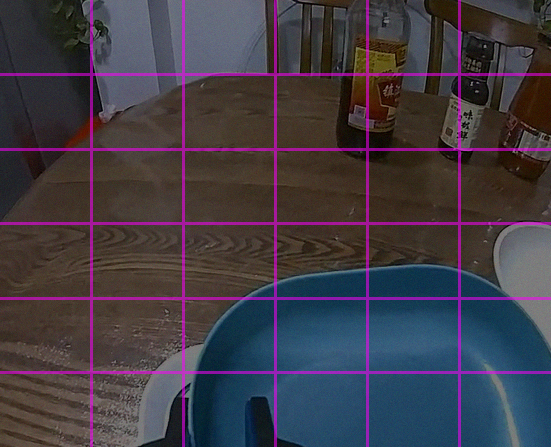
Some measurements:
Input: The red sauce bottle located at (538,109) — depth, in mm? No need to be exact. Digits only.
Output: 399
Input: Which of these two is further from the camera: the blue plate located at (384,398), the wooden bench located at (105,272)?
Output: wooden bench
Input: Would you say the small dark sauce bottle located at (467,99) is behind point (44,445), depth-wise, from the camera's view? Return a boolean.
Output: true
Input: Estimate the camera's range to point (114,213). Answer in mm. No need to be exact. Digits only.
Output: 353
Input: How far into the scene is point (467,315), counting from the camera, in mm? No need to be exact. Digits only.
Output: 135
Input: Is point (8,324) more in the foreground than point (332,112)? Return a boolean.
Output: true
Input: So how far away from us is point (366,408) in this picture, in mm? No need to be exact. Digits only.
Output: 123
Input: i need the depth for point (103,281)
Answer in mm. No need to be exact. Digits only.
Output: 290
